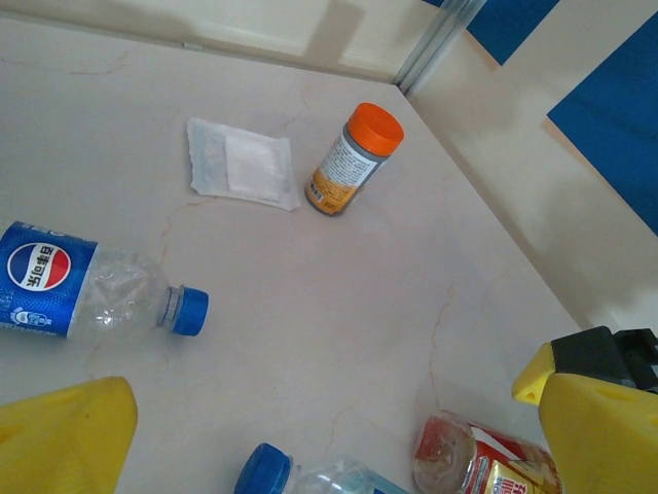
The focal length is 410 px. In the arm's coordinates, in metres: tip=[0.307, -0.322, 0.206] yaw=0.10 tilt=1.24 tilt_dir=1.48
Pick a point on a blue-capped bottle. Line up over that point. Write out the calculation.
Blue-capped bottle: at (298, 479)
Where the gripper would land: below the image
Error right in the image ≈ 0.058 m
Error up in the image ≈ 0.017 m
Image right, in the arm's axes = (cos(yaw), sin(yaw)) = (cos(0.10), sin(0.10)) = (0.995, 0.100)
Image up, in the arm's axes = (-sin(yaw), cos(yaw)) = (-0.100, 0.995)
Move = error right × image right + error up × image up = 0.058 × (0.995, 0.100) + 0.017 × (-0.100, 0.995) = (0.056, 0.023) m
Goal = tip + move = (0.307, -0.322) + (0.056, 0.023) = (0.363, -0.299) m
Distance to move = √(0.056² + 0.023²) = 0.061 m
Lined up to begin with (within 0.02 m)? 0.061 ≥ 0.02, so no
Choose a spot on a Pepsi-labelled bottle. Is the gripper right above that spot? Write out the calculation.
Pepsi-labelled bottle: at (72, 293)
Where the gripper would land: below the image
Error right in the image ≈ -0.082 m
Error up in the image ≈ 0.086 m
Image right, in the arm's axes = (cos(yaw), sin(yaw)) = (cos(0.10), sin(0.10)) = (0.995, 0.100)
Image up, in the arm's axes = (-sin(yaw), cos(yaw)) = (-0.100, 0.995)
Move = error right × image right + error up × image up = -0.082 × (0.995, 0.100) + 0.086 × (-0.100, 0.995) = (-0.090, 0.077) m
Goal = tip + move = (0.307, -0.322) + (-0.090, 0.077) = (0.217, -0.245) m
Distance to move = √((-0.090)² + 0.077²) = 0.118 m
Lined up (within 0.02 m)? 0.118 ≥ 0.02, so no
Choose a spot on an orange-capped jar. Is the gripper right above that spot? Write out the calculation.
Orange-capped jar: at (355, 160)
Where the gripper would land: below the image
Error right in the image ≈ 0.078 m
Error up in the image ≈ 0.269 m
Image right, in the arm's axes = (cos(yaw), sin(yaw)) = (cos(0.10), sin(0.10)) = (0.995, 0.100)
Image up, in the arm's axes = (-sin(yaw), cos(yaw)) = (-0.100, 0.995)
Move = error right × image right + error up × image up = 0.078 × (0.995, 0.100) + 0.269 × (-0.100, 0.995) = (0.051, 0.275) m
Goal = tip + move = (0.307, -0.322) + (0.051, 0.275) = (0.358, -0.047) m
Distance to move = √(0.051² + 0.275²) = 0.280 m
Lined up (within 0.02 m)? 0.280 ≥ 0.02, so no
